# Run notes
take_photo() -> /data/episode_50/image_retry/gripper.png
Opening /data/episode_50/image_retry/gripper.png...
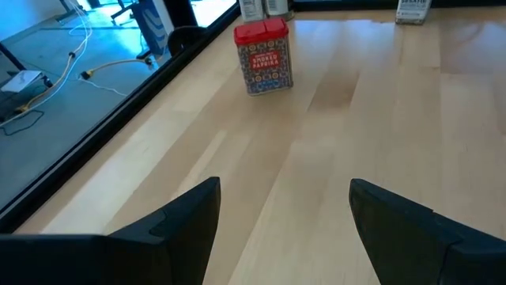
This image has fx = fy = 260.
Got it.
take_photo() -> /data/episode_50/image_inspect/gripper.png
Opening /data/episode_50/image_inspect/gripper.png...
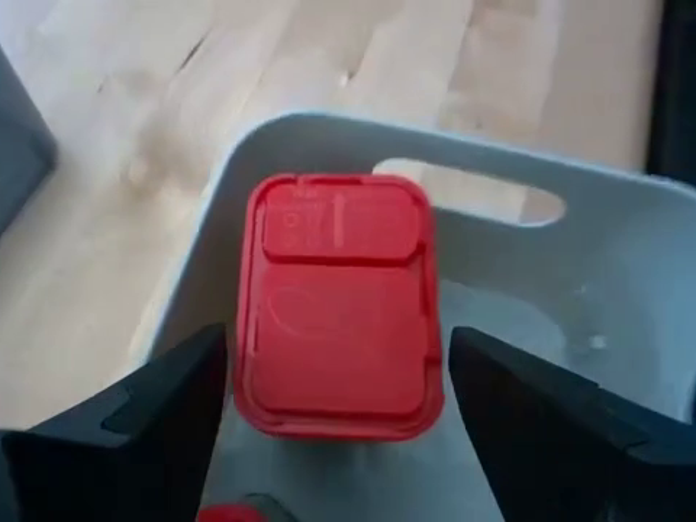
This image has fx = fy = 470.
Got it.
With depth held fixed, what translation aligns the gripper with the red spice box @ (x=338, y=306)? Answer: Right: 0.2 centimeters / up: 1.0 centimeters.
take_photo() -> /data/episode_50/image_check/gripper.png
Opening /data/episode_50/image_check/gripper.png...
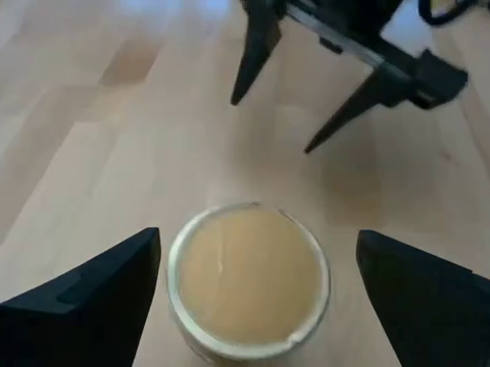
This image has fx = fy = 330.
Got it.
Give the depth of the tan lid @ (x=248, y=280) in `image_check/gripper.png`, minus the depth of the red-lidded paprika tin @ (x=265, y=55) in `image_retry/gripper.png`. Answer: -19.6 centimeters.
